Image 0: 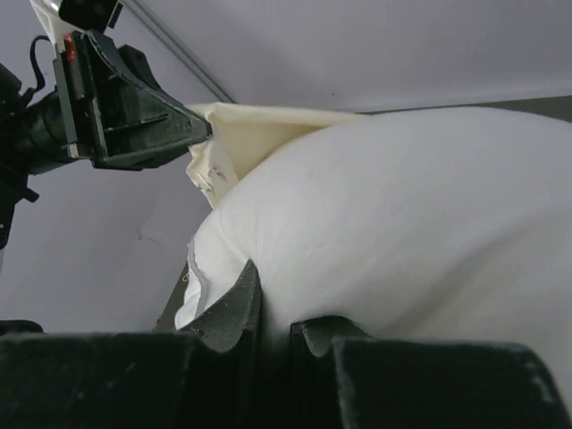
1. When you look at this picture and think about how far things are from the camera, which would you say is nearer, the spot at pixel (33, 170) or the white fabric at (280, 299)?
the white fabric at (280, 299)
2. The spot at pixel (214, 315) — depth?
8.6 centimeters
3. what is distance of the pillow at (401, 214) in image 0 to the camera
10.8 centimeters
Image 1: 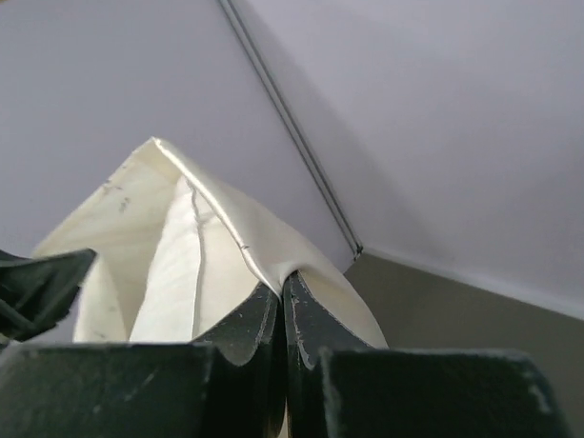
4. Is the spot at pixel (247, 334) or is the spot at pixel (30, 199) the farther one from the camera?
the spot at pixel (30, 199)
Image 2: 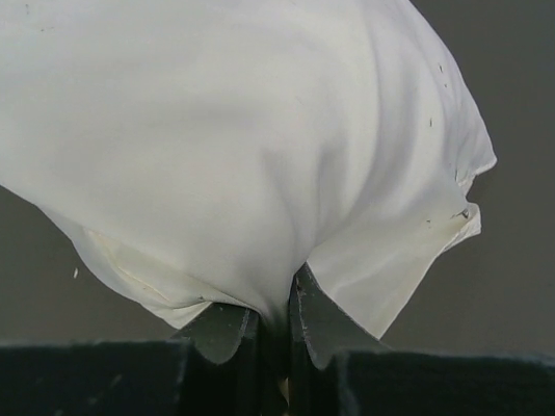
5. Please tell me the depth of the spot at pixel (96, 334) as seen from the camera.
34.7 centimeters
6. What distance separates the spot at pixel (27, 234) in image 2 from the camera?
35.4 centimeters
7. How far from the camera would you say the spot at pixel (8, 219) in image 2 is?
35.4 centimeters
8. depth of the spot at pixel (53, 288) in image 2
34.9 centimeters
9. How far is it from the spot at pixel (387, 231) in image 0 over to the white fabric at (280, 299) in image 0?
3.8 centimeters
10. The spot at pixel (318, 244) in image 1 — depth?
111.1 centimeters
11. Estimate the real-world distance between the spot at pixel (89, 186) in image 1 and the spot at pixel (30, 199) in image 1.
10.1 centimeters
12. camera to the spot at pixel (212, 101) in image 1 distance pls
85.4 centimeters
